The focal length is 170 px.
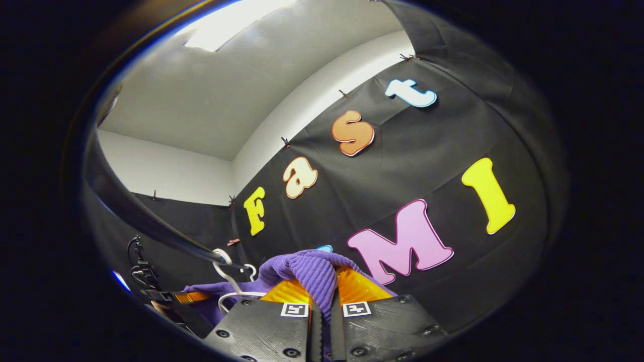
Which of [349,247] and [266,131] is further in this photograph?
[266,131]

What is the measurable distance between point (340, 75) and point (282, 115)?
783 mm

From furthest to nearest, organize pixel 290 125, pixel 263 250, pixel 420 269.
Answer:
pixel 290 125, pixel 263 250, pixel 420 269

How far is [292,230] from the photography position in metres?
0.752

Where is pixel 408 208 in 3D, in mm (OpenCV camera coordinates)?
(283, 89, 474)

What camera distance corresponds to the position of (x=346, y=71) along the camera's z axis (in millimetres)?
1165

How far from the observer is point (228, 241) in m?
0.987

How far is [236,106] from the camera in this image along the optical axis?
1522 mm

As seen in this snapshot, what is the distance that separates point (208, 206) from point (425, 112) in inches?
60.66

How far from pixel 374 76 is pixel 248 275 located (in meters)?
1.675

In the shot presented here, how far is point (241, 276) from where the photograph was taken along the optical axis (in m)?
0.857

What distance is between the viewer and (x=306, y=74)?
57.49 inches

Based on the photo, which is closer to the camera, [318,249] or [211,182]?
[318,249]

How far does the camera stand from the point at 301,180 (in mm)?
797

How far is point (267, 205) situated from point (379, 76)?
109.6cm

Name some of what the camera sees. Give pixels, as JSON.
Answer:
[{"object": "rail", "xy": [151, 221]}]

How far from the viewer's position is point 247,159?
1.758m

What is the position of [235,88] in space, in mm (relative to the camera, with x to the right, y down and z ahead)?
(-988, -1238, 1313)
